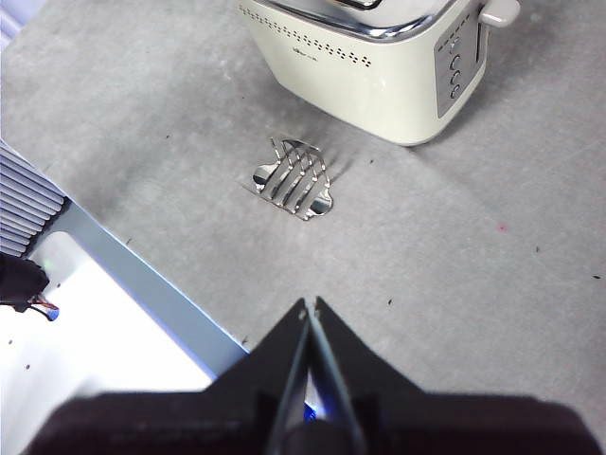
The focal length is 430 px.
Pixel [542, 325] is at a depth of three hundred eighty millimetres.
Relative to the camera, pixel [337, 230] sits at a depth of four hundred seventy-seven millimetres.
The straight-line distance between pixel [556, 200] and pixel [542, 325] is one hundred twenty-three millimetres.
The estimated distance from pixel [49, 98] to pixel [350, 288] is six hundred forty-two millimetres.
The distance from the camera to pixel [350, 288] comes out to four hundred forty-eight millimetres.
